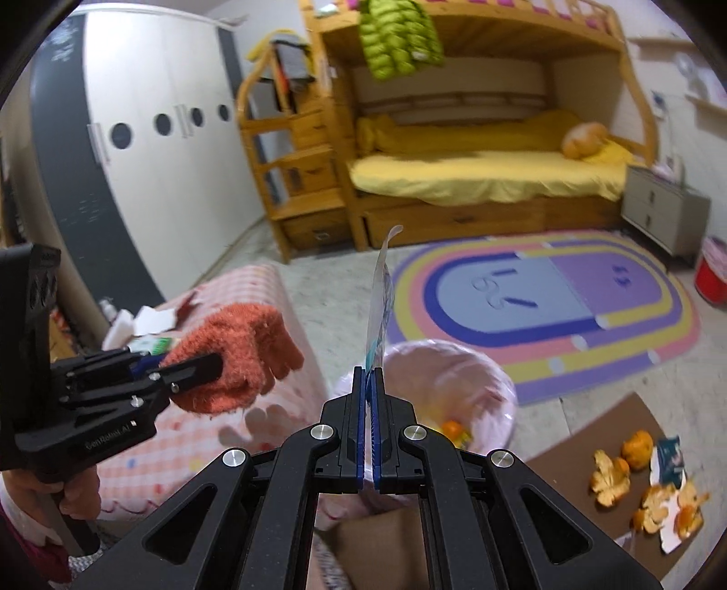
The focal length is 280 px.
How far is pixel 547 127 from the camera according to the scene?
1.650 meters

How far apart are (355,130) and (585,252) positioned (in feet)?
5.450

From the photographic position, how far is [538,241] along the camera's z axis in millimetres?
1172

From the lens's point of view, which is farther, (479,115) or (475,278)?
(479,115)

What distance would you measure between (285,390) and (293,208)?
1.336 meters

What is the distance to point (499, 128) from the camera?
181.5 centimetres

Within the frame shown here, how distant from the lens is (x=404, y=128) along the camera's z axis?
2002 mm

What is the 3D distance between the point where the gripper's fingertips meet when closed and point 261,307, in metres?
0.100

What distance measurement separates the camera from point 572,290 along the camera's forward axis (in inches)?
34.00

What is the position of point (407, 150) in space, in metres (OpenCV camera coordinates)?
(0.303, -1.183, 1.850)

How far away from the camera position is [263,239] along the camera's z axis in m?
2.000

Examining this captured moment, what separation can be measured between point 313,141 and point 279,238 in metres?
0.834

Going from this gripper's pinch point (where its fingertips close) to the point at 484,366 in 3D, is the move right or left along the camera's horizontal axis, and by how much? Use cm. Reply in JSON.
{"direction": "right", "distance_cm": 18.6}

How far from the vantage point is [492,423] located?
354 mm

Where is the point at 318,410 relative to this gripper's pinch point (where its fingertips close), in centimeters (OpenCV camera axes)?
(-7.8, 12.3, 28.4)

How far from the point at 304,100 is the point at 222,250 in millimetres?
1363

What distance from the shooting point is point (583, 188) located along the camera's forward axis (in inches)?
39.88

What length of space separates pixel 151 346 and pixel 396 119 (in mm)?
2566

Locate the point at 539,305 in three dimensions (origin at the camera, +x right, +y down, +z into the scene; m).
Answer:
(0.601, -0.010, 0.850)

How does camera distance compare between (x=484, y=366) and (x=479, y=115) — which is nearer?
(x=484, y=366)

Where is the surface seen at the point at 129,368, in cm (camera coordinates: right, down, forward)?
(-15.8, 4.0, 13.3)

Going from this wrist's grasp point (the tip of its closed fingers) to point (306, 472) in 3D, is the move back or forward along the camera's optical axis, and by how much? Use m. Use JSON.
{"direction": "back", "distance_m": 0.067}

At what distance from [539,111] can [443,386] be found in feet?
9.407

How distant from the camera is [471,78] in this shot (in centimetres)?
176.1

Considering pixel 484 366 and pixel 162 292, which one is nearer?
pixel 484 366

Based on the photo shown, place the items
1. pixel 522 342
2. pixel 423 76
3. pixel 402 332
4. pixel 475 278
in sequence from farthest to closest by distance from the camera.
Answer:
pixel 423 76, pixel 475 278, pixel 402 332, pixel 522 342

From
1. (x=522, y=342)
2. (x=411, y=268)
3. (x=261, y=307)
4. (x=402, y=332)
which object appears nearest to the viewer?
(x=261, y=307)
